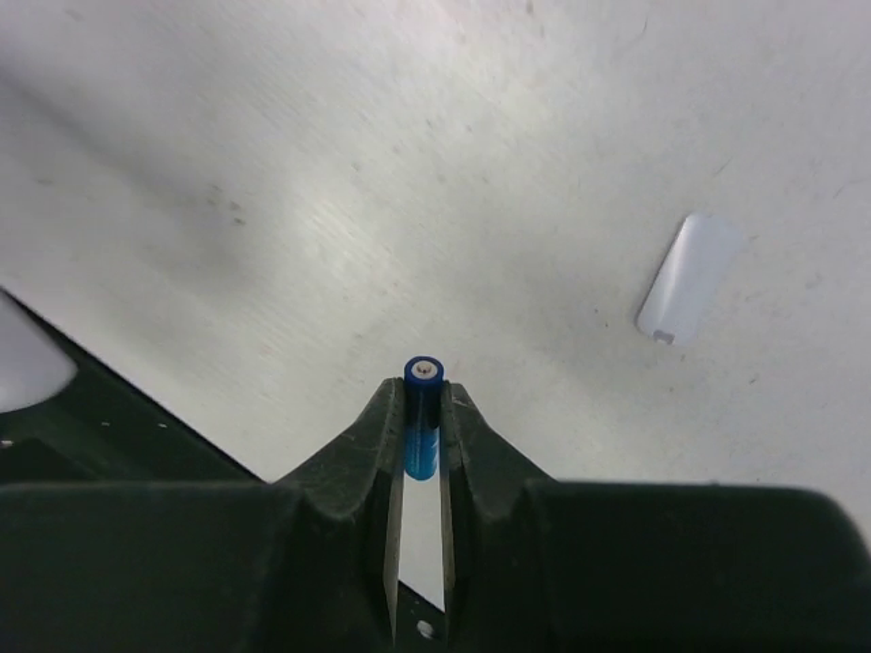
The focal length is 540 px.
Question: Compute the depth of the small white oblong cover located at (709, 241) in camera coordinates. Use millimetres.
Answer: It's about 244 mm away.

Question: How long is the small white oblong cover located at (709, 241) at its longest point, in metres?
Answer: close to 0.062 m

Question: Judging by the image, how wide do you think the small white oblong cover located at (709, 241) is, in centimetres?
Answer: The small white oblong cover located at (709, 241): about 2.9 cm.

